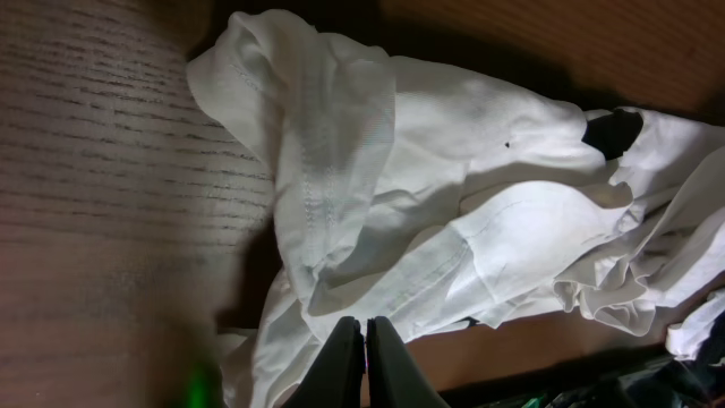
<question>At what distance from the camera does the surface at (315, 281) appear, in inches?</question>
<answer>5.6 inches</answer>
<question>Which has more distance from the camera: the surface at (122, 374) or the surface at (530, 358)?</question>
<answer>The surface at (530, 358)</answer>
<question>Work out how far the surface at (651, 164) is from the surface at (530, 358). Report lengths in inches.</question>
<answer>10.5 inches</answer>
